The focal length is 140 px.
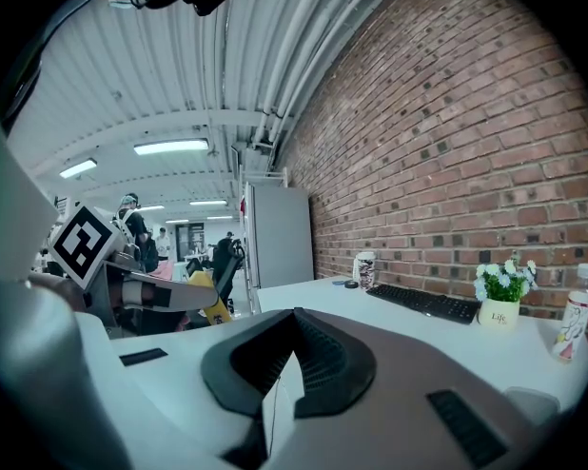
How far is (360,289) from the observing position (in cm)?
64.9

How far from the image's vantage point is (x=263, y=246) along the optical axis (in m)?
1.10

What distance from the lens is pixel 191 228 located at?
11.041 feet

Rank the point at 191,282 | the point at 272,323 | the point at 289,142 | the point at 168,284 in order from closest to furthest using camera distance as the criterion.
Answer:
the point at 272,323, the point at 168,284, the point at 191,282, the point at 289,142

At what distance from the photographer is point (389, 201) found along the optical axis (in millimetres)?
606

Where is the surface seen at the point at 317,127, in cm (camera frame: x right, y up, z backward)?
(21.0, 98.1, -114.4)

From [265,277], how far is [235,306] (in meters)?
1.62

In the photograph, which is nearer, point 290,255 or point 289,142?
point 290,255

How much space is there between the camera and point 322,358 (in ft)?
0.21

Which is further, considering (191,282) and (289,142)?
(289,142)

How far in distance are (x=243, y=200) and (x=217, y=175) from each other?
8.976 ft

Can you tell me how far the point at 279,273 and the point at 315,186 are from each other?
0.82m

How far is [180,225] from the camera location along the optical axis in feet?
10.76

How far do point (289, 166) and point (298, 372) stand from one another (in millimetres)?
2057

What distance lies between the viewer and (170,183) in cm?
304.3

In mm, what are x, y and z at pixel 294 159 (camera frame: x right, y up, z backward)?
(5, 958, -1710)

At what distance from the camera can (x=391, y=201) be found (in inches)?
23.40

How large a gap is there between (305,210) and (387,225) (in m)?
0.75

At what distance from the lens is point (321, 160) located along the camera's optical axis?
1.15 m

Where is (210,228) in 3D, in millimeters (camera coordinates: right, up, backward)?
(-2155, 170, -3439)

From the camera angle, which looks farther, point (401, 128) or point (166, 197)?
point (166, 197)

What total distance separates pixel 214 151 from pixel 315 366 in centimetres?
269.5

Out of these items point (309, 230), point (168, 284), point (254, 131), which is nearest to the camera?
point (168, 284)
